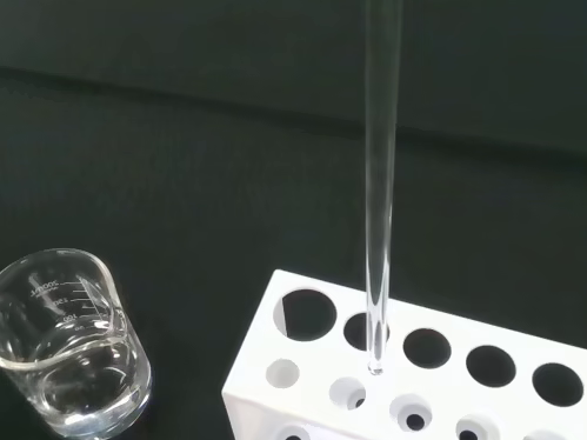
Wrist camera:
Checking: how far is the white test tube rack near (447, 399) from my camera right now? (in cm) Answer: approx. 32.2 cm
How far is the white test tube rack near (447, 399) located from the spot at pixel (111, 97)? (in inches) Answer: approx. 15.7 in
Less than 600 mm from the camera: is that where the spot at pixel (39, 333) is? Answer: yes
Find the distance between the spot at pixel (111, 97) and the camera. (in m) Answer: approx. 0.600 m
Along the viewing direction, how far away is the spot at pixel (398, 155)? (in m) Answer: approx. 0.537 m
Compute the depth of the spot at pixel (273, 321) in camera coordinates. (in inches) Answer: approx. 13.8 in
